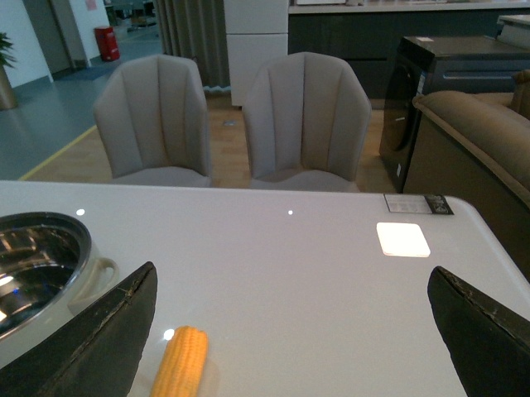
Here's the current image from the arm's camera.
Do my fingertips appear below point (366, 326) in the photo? No.
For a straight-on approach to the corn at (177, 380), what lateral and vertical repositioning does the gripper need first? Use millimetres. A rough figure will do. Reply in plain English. Go 105 mm left and 279 mm down.
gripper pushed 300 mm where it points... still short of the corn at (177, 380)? No.
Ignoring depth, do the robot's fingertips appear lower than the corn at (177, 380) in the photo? No.
